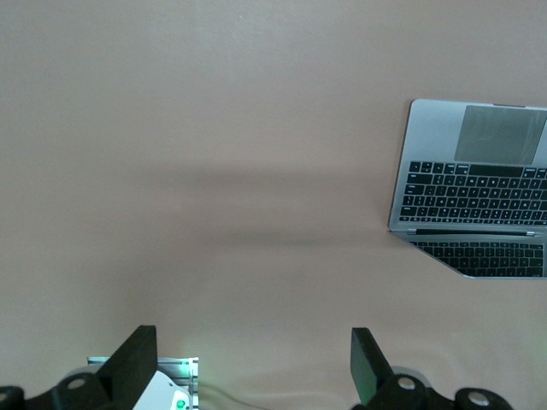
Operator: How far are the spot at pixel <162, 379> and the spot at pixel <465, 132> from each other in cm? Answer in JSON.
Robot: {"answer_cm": 66.5}
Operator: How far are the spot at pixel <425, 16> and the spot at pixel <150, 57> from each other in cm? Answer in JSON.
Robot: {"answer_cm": 37.2}
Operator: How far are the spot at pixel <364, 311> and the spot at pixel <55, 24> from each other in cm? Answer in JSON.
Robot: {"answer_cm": 63.5}
